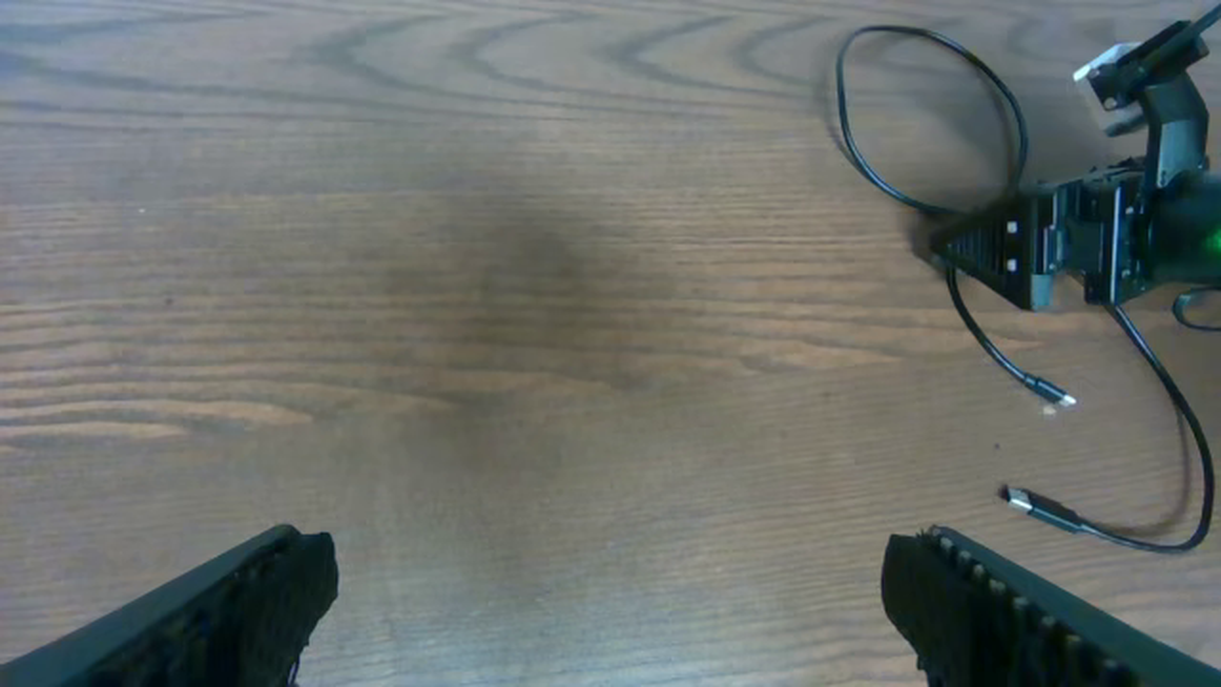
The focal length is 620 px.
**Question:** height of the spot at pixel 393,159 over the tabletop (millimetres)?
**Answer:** ~0 millimetres

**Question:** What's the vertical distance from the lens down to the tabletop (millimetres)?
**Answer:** ~337 millimetres

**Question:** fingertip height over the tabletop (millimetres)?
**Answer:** ~237 millimetres

